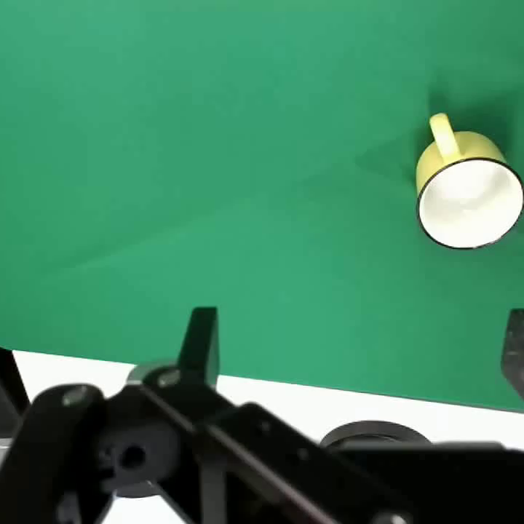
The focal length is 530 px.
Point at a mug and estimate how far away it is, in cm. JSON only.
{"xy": [469, 199], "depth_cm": 55.5}
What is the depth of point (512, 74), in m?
0.51
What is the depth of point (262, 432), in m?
0.09
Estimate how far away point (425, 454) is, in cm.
9.5
